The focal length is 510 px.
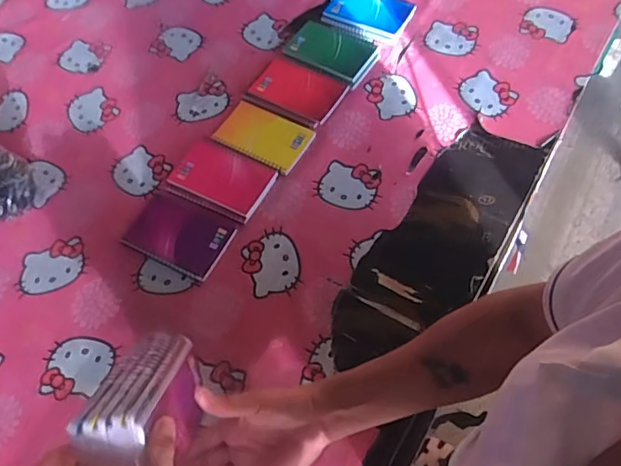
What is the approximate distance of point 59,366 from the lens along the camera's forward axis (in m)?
0.61

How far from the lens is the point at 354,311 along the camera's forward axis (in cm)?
60.5

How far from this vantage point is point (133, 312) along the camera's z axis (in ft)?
2.09

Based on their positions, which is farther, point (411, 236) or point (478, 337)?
point (411, 236)

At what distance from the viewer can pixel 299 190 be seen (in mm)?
695

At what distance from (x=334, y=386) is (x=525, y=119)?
1.635 ft

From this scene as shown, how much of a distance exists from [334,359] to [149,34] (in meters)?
0.65

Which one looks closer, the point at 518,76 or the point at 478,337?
the point at 478,337

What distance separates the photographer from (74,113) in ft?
2.64

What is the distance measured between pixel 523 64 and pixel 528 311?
0.49 meters

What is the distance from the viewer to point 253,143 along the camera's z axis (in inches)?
28.41

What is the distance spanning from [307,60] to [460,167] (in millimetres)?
295

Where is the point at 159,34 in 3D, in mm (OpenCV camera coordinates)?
(-258, -338, 876)

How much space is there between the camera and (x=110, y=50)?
0.87m

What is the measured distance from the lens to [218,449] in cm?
49.1

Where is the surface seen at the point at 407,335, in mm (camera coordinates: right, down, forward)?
(115, 121, 591)

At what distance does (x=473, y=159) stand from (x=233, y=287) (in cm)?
37.3

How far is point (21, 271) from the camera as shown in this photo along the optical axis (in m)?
0.68

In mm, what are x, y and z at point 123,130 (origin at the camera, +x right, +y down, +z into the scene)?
(-284, -155, 779)

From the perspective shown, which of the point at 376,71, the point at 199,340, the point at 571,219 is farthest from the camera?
the point at 571,219

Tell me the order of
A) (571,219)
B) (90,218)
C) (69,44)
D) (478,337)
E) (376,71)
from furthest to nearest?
(571,219)
(69,44)
(376,71)
(90,218)
(478,337)

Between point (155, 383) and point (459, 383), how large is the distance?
0.27 metres
